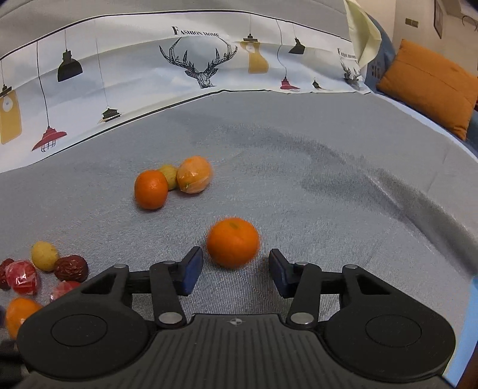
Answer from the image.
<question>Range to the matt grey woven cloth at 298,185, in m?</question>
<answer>0.22 metres</answer>
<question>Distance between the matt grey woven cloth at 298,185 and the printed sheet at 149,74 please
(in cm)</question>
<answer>41 centimetres</answer>
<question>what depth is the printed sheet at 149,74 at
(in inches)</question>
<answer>16 inches</answer>
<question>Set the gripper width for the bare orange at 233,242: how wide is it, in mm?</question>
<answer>34 millimetres</answer>
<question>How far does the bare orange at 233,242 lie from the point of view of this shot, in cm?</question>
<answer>13 centimetres</answer>
